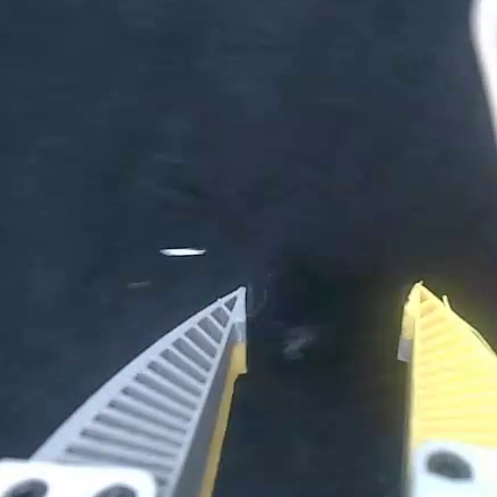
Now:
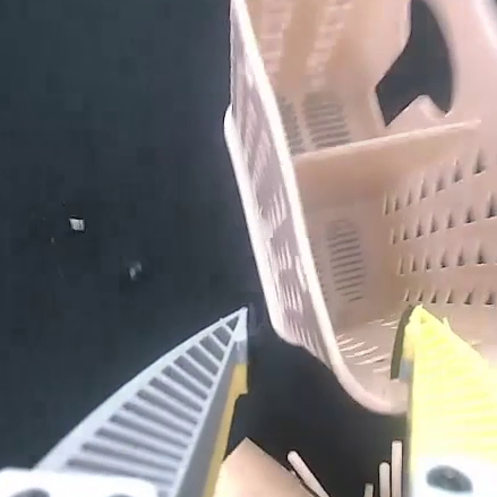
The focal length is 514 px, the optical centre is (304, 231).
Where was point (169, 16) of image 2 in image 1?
out of view
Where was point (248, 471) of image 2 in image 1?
out of view
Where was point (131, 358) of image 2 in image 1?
out of view
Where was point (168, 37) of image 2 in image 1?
out of view
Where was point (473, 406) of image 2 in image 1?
on the gripper
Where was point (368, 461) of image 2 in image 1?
out of view
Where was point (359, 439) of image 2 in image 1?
out of view
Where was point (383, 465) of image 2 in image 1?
out of view
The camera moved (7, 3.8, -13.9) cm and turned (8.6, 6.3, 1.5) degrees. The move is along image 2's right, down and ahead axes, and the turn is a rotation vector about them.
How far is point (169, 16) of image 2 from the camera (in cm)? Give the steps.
Match in image 1: out of view, so can't triangulate
Depth ≈ 27.5 cm
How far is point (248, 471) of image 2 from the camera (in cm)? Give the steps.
Match in image 1: out of view, so can't triangulate
Depth ≈ 22.8 cm
